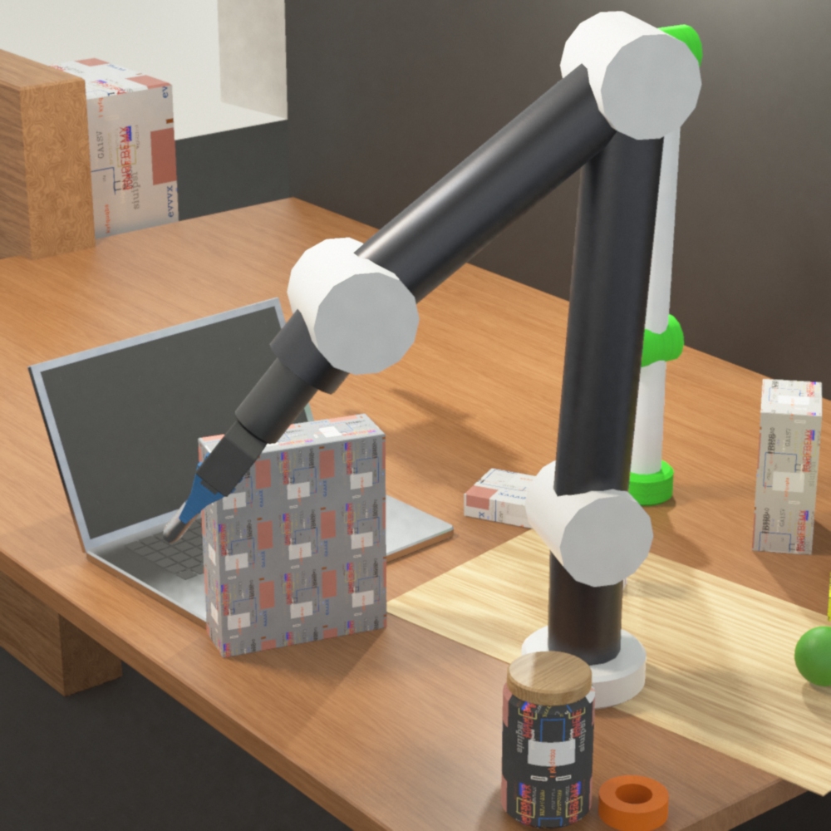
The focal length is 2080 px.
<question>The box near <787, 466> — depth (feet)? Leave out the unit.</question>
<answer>7</answer>
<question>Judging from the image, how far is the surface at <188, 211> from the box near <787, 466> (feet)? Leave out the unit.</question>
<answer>14</answer>
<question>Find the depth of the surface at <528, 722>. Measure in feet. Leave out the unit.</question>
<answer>6</answer>
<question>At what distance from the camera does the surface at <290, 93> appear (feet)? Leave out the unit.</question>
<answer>11</answer>
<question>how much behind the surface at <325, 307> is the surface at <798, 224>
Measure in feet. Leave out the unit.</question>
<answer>3</answer>
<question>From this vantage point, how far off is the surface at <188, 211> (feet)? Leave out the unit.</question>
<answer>20</answer>
